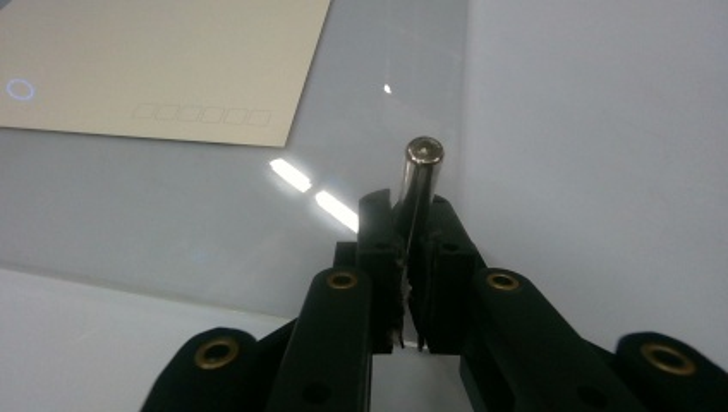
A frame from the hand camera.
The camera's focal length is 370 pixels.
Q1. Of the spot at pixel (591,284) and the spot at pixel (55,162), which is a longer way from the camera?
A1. spot at pixel (55,162)

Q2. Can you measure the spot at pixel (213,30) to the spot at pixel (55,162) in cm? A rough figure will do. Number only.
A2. 10

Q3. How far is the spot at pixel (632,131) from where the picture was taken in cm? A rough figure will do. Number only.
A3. 15

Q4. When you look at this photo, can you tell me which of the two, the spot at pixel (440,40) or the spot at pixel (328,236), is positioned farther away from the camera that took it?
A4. spot at pixel (440,40)

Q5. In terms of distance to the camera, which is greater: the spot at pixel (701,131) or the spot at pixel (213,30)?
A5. spot at pixel (213,30)

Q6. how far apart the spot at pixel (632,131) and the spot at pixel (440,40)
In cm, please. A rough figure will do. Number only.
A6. 10

